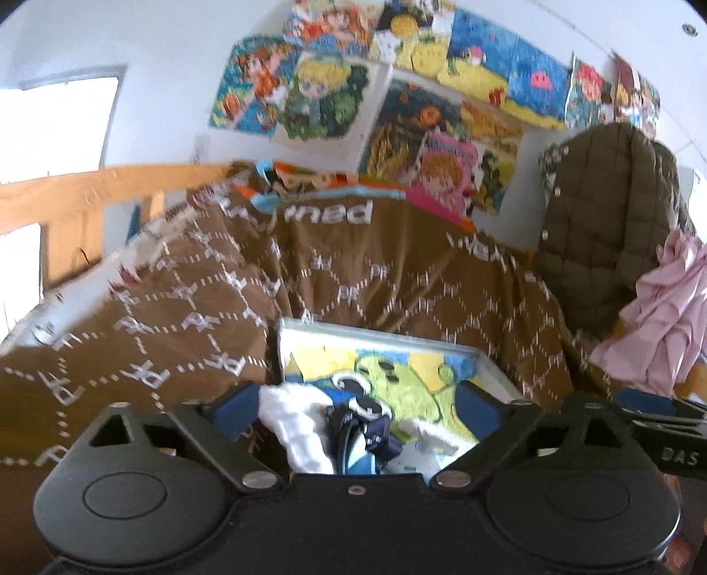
is the white fluffy cloth at [301, 420] behind the brown blanket at [363, 283] depth-wise
Return a boolean. -> false
please estimate depth for the olive quilted jacket at [610, 230]
Answer in cm. -> 68.4
Estimate the distance from the camera to pixel [460, 146]. Answer in cm. -> 100.6
I'd like the distance from the camera to pixel [450, 157]. Answer in cm. -> 101.9
Who is nearer to the camera, pixel [420, 407] or pixel [305, 119]? -> pixel [420, 407]
From this vantage point, how far off is pixel [490, 347] in cm? -> 57.0
